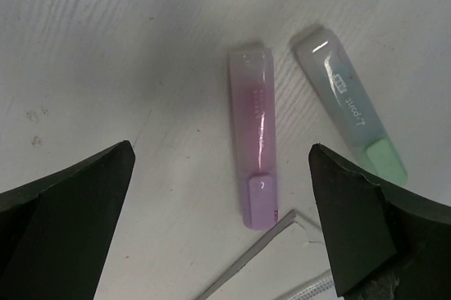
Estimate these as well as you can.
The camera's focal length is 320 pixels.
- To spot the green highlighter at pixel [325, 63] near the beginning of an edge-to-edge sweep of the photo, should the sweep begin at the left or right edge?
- Right
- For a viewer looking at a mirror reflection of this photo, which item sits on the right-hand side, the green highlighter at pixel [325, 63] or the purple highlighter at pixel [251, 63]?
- The purple highlighter
